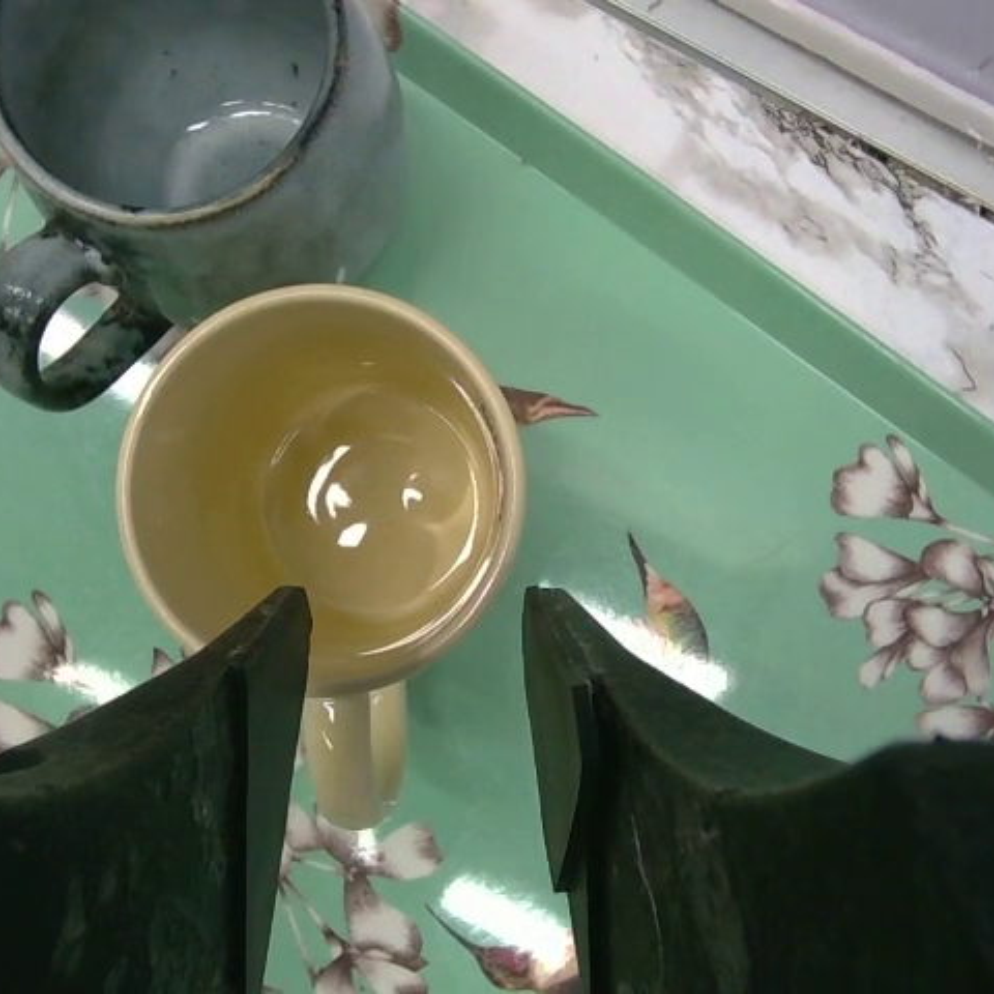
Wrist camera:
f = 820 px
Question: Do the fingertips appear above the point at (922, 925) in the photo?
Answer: Yes

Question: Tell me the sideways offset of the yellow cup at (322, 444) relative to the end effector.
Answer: 3.2 centimetres left

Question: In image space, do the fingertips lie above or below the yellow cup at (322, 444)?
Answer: Below

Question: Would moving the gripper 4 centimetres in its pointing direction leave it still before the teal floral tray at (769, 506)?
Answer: Yes

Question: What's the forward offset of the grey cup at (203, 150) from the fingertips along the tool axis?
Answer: Roughly 16.2 centimetres

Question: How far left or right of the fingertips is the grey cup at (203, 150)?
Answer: 6.7 centimetres left

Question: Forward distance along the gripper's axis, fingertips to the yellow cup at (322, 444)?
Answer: Roughly 9.0 centimetres

